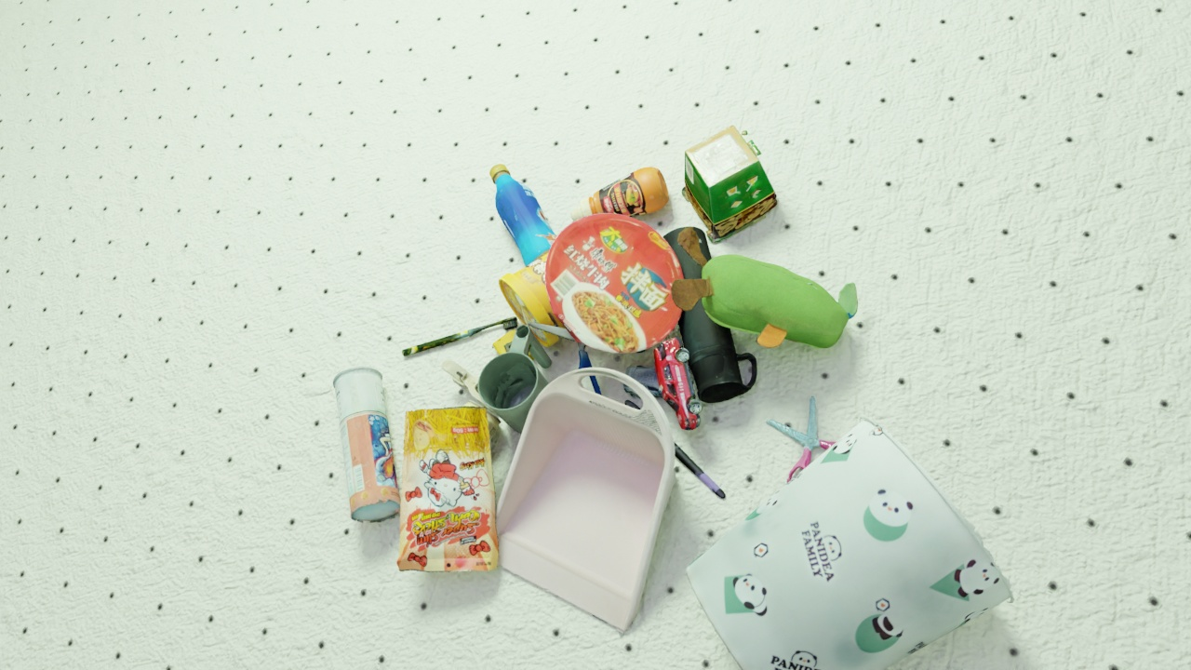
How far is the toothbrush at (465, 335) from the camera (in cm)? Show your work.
Opposite edges: (402, 353), (517, 321)
Real size across the view ~ 17.9 cm
Size in pixels = sqrt((517 - 402)**2 + (353 - 321)**2) = 119 px
Focal length ~ 850 px
Depth = focal length * real size / size in pixels = 850 * 17.9 / 119 = 127.9 cm
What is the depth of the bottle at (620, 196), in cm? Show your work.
Opposite edges: (572, 219), (665, 182)
Real size across the view ~ 15.0 cm
Size in pixels = sqrt((665 - 572)**2 + (219 - 182)**2) = 100 px
Depth = focal length * real size / size in pixels = 850 * 15.0 / 100 = 127.5 cm
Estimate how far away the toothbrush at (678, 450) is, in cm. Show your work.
Opposite edges: (630, 399), (723, 499)
Real size across the view ~ 17.6 cm
Size in pixels = sqrt((723 - 630)**2 + (499 - 399)**2) = 137 px
Depth = focal length * real size / size in pixels = 850 * 17.6 / 137 = 109.2 cm
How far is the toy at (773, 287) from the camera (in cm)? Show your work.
Opposite edges: (672, 245), (857, 310)
Real size across the view ~ 24.9 cm
Size in pixels = sqrt((857 - 672)**2 + (310 - 245)**2) = 196 px
Depth = focal length * real size / size in pixels = 850 * 24.9 / 196 = 108.0 cm
